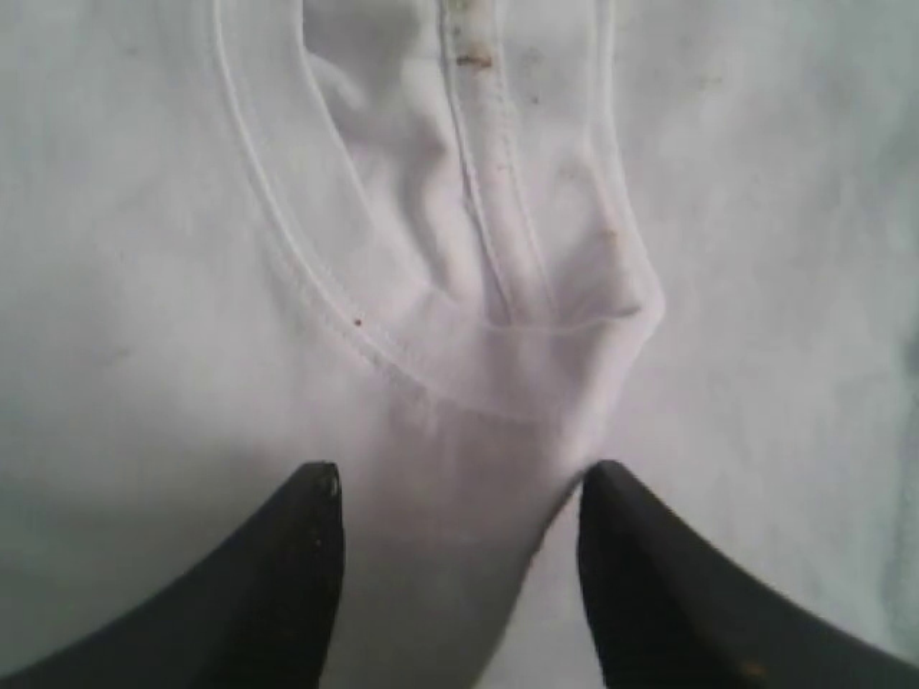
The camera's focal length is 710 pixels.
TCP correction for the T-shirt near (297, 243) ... 3.2 cm left / 3.9 cm up.
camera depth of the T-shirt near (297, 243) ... 13.8 cm.
